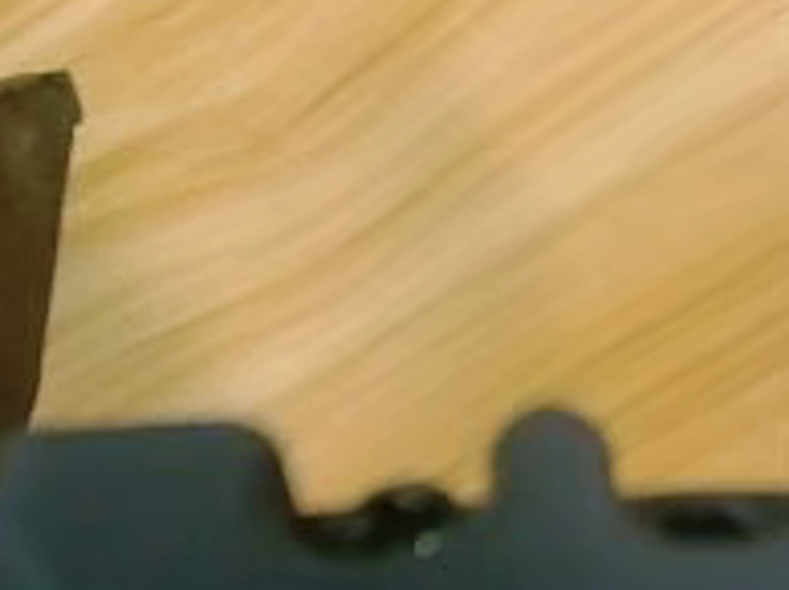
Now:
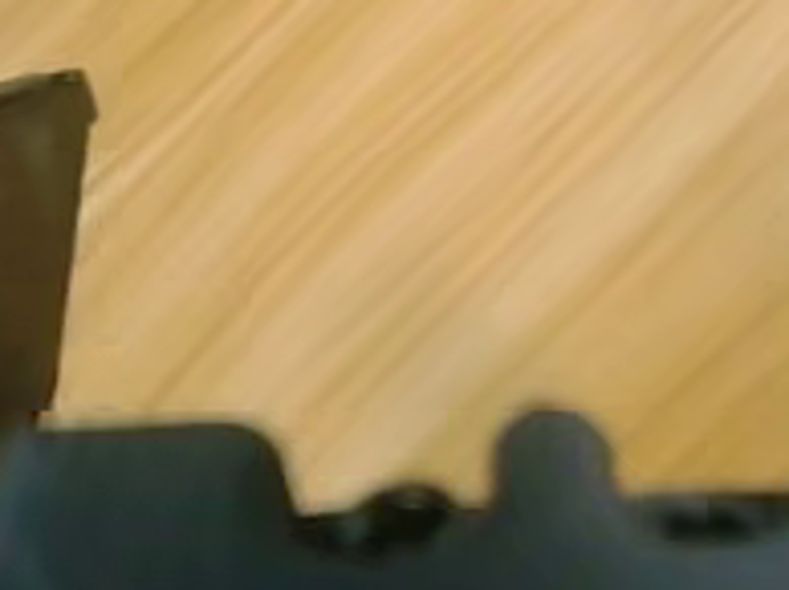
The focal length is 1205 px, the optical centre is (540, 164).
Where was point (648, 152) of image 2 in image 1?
out of view
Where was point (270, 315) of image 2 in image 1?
[479, 18]
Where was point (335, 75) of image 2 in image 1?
out of view
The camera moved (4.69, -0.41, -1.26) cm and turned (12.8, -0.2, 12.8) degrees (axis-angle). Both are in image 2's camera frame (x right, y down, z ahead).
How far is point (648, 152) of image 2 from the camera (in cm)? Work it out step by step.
Same point in image 1: out of view, so can't triangulate
Depth ≈ 26.0 cm
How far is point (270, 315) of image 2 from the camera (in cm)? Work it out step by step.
Same point in image 1: (479, 18)
Lens distortion: small
Corrected for the turn = (479, 18) rotated by (-12.8, 0.2, -12.8) degrees = (482, 303)
Parallax in x = 482 − 270 = 212 px
Pixels from centre = 482 − 540 = -58 px
Depth = (focal length × move right − pixels from centre × move ahead) ÷ parallax = (1205 × 4.69 − (-58) × (-1.26)) ÷ 212 = (5651.45 − 73.08) ÷ 212 = 5578.37 ÷ 212 = 26.3 cm
